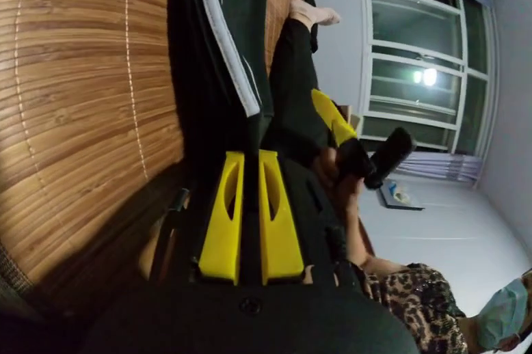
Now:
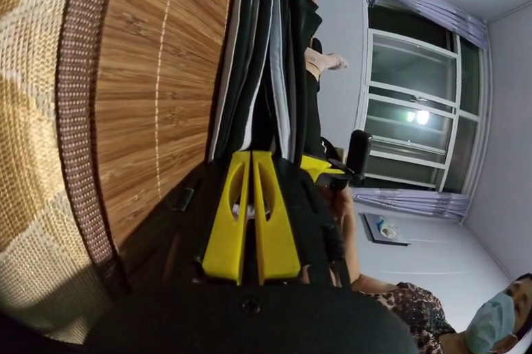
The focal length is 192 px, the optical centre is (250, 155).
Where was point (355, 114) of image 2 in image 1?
[360, 75]
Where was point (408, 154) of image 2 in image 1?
[417, 114]
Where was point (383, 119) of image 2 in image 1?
[390, 79]
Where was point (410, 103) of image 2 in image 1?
[416, 61]
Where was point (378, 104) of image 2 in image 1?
[383, 64]
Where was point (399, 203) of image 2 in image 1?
[411, 167]
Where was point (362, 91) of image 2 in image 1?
[365, 51]
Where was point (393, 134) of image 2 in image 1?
[401, 95]
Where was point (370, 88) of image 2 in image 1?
[374, 47]
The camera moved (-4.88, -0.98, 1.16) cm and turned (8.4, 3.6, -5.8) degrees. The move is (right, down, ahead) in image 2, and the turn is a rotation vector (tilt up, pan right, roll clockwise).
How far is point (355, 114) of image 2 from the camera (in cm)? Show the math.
Match in image 1: (360, 75)
Lens distortion: too large to triangulate
Depth by eye ~ 233.8 cm
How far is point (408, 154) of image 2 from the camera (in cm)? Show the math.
Match in image 1: (417, 114)
Lens distortion: too large to triangulate
Depth by eye ~ 249.1 cm
